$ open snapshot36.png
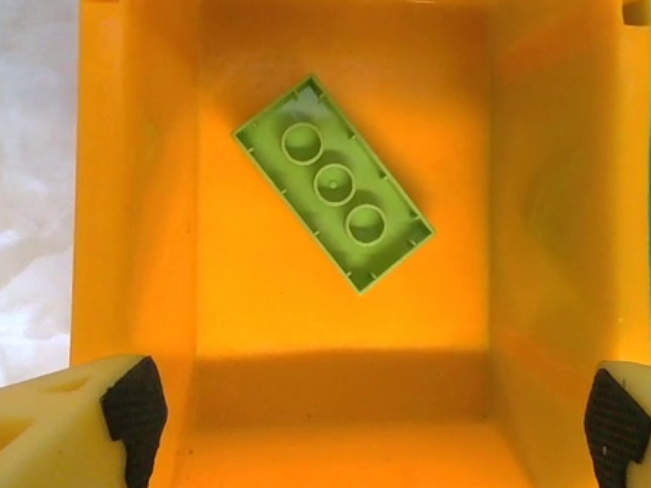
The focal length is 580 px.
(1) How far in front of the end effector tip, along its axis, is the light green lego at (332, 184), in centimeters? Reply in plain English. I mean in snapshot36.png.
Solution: 9.4 centimetres or so.
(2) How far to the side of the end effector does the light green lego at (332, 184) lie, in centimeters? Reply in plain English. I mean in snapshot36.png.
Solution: Something like 1.3 centimetres to the left.
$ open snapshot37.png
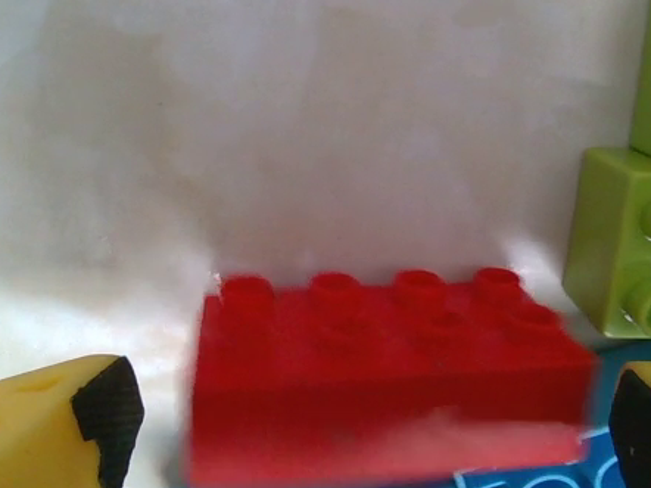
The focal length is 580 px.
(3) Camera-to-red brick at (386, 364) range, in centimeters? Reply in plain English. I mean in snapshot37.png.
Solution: Around 9.0 centimetres.
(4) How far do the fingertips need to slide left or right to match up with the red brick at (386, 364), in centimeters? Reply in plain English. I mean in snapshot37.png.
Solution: It's 0.2 centimetres to the right.
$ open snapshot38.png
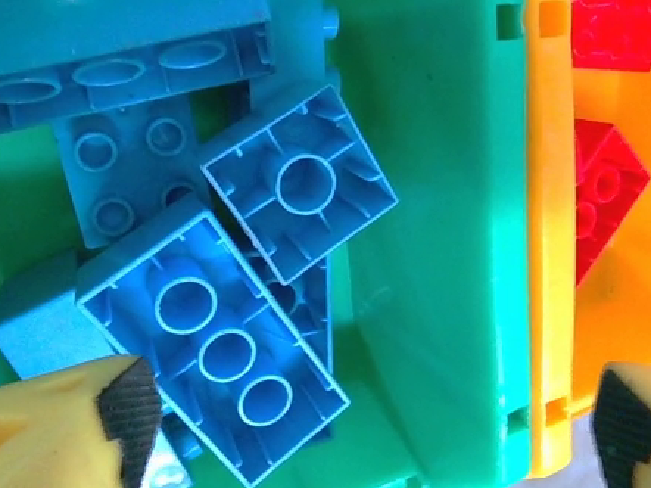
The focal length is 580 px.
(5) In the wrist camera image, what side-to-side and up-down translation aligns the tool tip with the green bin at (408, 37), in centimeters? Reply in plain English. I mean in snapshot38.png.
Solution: 0.8 centimetres to the right and 4.2 centimetres up in the gripper's frame.
